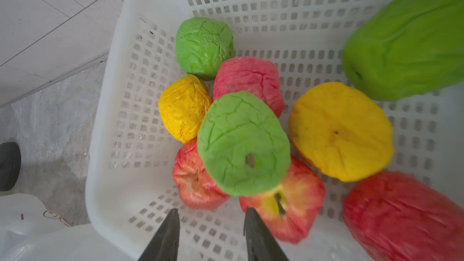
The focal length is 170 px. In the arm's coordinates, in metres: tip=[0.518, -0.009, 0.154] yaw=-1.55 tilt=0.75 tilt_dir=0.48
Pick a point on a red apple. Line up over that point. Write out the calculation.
Red apple: pixel (201, 195)
Where the gripper would land: (242, 187)
Offset right in the picture ≈ -0.041 m
Offset up in the picture ≈ -0.010 m
Picture right, in the arm's axes = (cos(yaw), sin(yaw)) = (cos(-1.55), sin(-1.55)) = (0.021, -1.000)
Picture up, in the arm's axes = (-sin(yaw), cos(yaw)) = (1.000, 0.021)
Move = offset right · picture right + offset up · picture up = -0.041 · (0.021, -1.000) + (-0.010) · (1.000, 0.021) = (-0.011, 0.041) m
New position = tip + move = (0.518, -0.009) + (-0.011, 0.041) = (0.507, 0.032) m
Distance to move = √((-0.011)² + 0.041²) = 0.042 m
Lined up to begin with (within 0.02 m)? 0.042 ≥ 0.02, so no
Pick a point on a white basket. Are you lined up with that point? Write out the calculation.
White basket: pixel (293, 4)
Where the gripper would land: (242, 187)
Offset right in the picture ≈ 0.055 m
Offset up in the picture ≈ 0.169 m
Picture right, in the arm's axes = (cos(yaw), sin(yaw)) = (cos(-1.55), sin(-1.55)) = (0.021, -1.000)
Picture up, in the arm's axes = (-sin(yaw), cos(yaw)) = (1.000, 0.021)
Move = offset right · picture right + offset up · picture up = 0.055 · (0.021, -1.000) + 0.169 · (1.000, 0.021) = (0.170, -0.051) m
New position = tip + move = (0.518, -0.009) + (0.170, -0.051) = (0.688, -0.060) m
Distance to move = √(0.170² + (-0.051)²) = 0.177 m
Lined up (within 0.02 m)? 0.177 ≥ 0.02, so no
